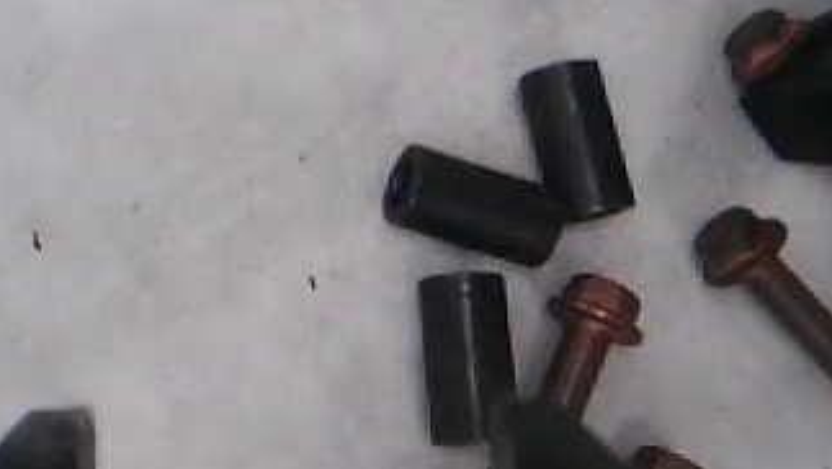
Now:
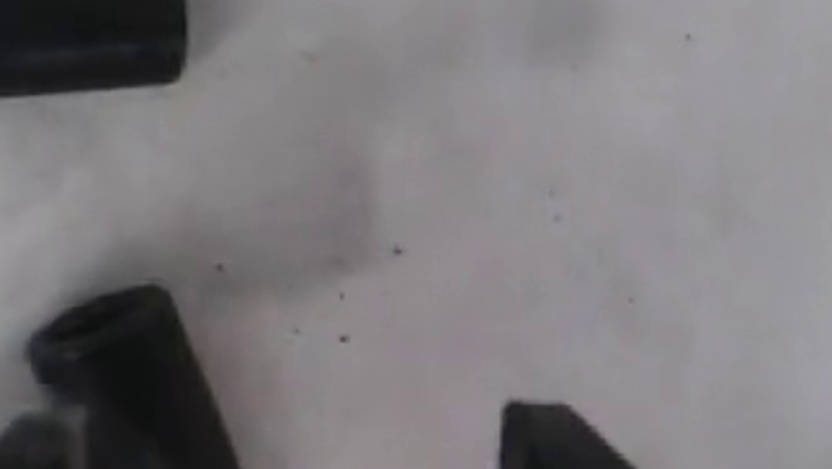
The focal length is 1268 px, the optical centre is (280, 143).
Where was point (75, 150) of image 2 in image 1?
[545, 2]
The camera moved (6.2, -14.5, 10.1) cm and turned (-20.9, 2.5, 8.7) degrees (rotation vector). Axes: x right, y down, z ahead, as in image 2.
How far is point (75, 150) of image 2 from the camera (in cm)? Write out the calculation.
In image 1: (545, 2)
Lens distortion: small
Without the rotation = (545, 2) rotated by (20.9, -2.5, -8.7) degrees = (451, -546)
Parallax in y = -546 − 150 = -696 px
Pixels from centre = -546 − 143 = -689 px
Depth = (focal length × move down − pixels from centre × move ahead) ÷ parallax = (1268 × (-14.5) − (-689) × 10.1) ÷ (-696) = (-18386 − (-6958.9)) ÷ (-696) = -11427.1 ÷ (-696) = 16.4 cm
